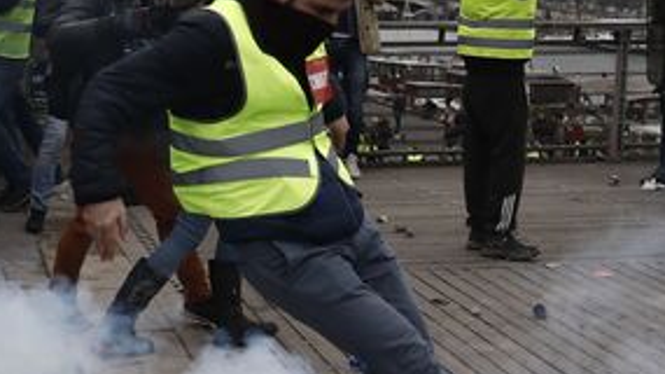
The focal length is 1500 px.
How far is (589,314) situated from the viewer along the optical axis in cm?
720

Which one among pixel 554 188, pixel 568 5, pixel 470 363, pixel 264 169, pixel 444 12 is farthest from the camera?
pixel 568 5

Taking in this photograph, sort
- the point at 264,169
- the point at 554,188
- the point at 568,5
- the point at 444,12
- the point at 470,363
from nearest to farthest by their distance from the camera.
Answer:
the point at 264,169, the point at 470,363, the point at 554,188, the point at 444,12, the point at 568,5

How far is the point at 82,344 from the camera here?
6155mm

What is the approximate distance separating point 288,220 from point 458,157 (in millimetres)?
8752

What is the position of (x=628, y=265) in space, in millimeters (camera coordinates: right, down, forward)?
(1641, 434, 8404)

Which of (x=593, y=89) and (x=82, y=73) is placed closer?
(x=82, y=73)

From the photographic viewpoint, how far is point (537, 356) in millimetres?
6412

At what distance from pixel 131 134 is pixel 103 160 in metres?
2.29

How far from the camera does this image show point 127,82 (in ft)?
12.9

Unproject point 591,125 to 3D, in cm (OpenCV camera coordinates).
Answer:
(226, -54, 1327)

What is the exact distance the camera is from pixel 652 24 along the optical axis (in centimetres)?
1123

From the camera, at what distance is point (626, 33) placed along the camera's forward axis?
12736 millimetres

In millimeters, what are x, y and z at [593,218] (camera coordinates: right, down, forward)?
(1712, 208, 9937)

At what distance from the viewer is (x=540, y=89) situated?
13.2m

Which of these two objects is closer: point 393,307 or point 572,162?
point 393,307

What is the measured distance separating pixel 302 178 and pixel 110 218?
20.6 inches

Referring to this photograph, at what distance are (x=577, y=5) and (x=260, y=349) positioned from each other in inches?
585

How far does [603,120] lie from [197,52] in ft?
31.6

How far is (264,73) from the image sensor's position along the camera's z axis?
3976 millimetres

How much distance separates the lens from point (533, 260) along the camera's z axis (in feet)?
27.7

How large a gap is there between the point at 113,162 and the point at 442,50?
9.07 m

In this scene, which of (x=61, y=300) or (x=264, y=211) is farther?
(x=61, y=300)
